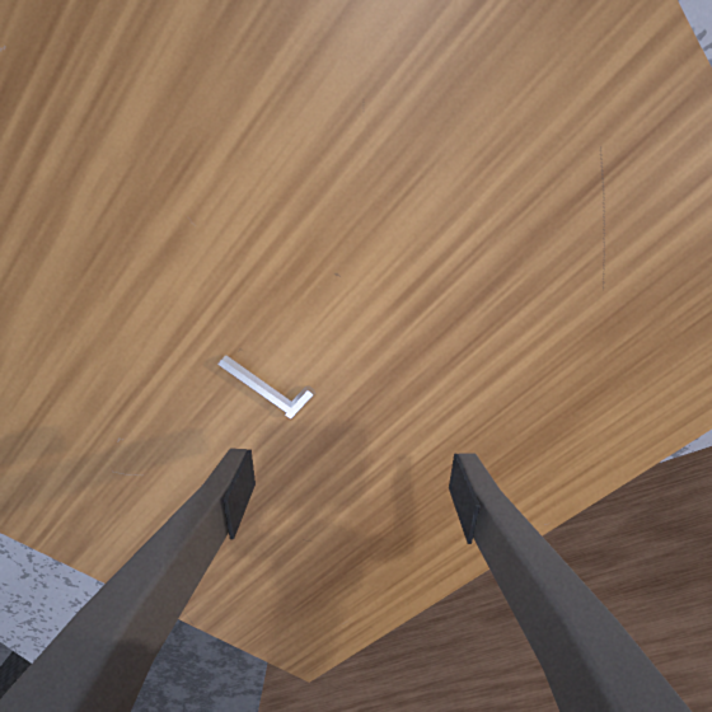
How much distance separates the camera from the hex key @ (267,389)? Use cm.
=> 17.8 cm.
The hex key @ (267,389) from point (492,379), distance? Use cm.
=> 12.4 cm.
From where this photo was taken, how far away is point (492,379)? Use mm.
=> 183 mm.
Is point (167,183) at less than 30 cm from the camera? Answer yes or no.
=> Yes.
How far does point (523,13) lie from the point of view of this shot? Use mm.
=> 124 mm.
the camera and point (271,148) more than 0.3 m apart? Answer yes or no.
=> No.
